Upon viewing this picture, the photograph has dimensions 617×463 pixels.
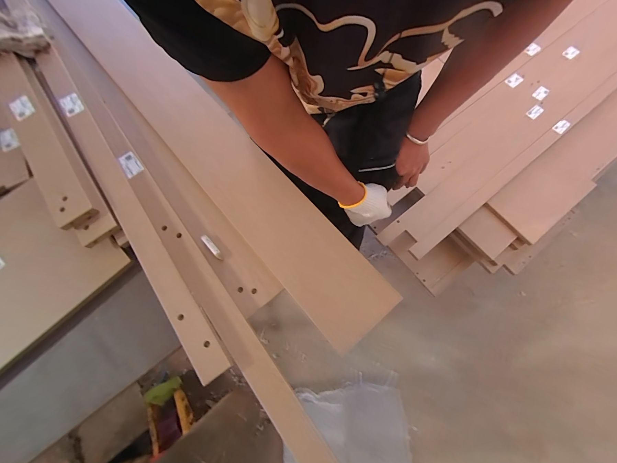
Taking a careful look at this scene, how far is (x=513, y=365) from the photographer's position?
108.4 cm

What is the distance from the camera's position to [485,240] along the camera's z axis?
0.799 metres

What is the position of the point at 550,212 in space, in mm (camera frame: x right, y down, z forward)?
(731, -56, 804)

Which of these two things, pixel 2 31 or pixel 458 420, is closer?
pixel 2 31

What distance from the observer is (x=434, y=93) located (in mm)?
457

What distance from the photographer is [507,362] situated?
3.573ft

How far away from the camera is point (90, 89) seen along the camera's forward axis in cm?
65.2

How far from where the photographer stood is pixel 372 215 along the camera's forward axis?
0.571 metres

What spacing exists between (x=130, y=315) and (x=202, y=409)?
2.436ft

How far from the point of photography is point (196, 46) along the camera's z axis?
0.891 feet

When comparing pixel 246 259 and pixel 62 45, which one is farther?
pixel 62 45

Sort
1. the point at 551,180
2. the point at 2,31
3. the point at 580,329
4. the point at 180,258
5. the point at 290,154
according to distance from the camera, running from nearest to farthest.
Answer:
the point at 290,154 → the point at 180,258 → the point at 2,31 → the point at 551,180 → the point at 580,329

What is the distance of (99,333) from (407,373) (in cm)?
102.1

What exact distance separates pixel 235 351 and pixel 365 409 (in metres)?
0.791

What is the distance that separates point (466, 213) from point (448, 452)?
888 mm

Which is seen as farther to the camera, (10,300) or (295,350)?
(295,350)

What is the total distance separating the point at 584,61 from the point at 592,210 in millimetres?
624

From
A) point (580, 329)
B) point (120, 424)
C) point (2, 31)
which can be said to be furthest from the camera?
point (580, 329)

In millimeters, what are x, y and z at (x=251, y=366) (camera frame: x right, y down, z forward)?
(-98, 231, 457)

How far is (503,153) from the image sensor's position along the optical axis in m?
0.863

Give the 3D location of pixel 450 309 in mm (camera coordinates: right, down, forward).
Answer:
(595, 328, 1119)

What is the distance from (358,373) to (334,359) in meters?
0.104

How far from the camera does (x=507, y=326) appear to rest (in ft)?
3.624
